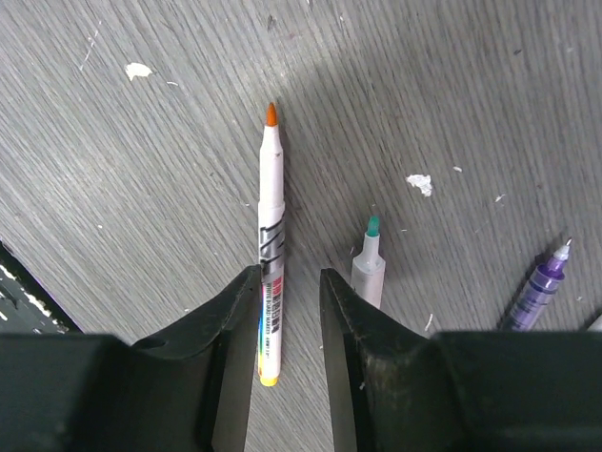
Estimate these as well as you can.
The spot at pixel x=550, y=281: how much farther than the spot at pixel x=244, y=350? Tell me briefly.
About 38 mm.
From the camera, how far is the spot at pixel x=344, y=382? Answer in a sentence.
It's roughly 71 mm from the lens.
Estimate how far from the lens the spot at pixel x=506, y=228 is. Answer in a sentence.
Its depth is about 136 mm.
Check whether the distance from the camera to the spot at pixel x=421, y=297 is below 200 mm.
Yes.
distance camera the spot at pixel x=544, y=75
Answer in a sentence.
Its depth is about 111 mm.
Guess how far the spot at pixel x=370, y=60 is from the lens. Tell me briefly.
Estimated at 117 mm.
